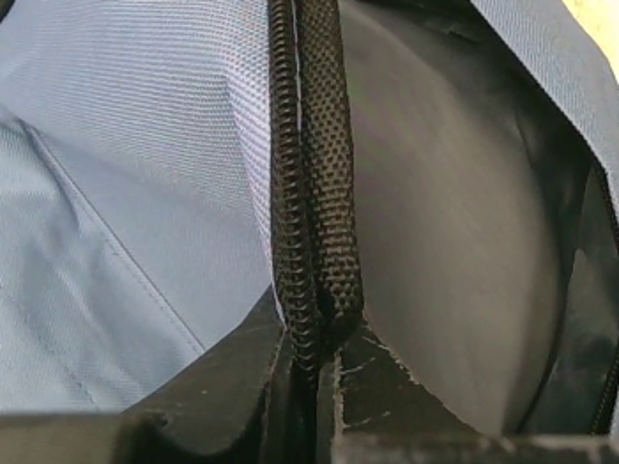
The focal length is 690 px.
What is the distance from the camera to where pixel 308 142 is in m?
0.117

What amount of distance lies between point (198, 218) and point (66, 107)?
0.178 ft

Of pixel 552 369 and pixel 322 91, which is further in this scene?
pixel 552 369

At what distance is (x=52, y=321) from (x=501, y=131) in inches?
7.70

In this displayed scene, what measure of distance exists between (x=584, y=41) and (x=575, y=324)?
109 mm

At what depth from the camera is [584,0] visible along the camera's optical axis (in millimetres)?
299

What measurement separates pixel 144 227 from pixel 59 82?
0.057 m

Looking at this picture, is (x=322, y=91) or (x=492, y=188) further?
(x=492, y=188)

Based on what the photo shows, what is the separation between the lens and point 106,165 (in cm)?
23.0

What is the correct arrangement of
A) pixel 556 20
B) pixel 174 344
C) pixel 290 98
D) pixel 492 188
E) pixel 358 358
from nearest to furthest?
1. pixel 358 358
2. pixel 290 98
3. pixel 556 20
4. pixel 174 344
5. pixel 492 188

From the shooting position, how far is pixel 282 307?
0.114 meters

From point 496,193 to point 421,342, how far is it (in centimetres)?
6.9

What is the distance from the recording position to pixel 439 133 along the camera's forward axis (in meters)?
0.290

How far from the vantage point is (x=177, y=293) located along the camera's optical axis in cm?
24.7

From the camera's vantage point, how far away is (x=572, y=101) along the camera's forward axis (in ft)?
0.645

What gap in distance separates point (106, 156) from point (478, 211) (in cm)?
15.0

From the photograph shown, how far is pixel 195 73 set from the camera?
0.546ft

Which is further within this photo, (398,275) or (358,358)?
(398,275)

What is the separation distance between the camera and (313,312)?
11.0 centimetres

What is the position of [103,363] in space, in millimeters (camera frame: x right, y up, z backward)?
(-75, -48, -263)

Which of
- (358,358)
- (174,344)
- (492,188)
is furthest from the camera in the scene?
(492,188)

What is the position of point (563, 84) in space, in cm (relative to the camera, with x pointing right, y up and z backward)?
(7.6, 4.4, -20.0)

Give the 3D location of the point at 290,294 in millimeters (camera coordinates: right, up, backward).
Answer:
(-3, -10, -111)
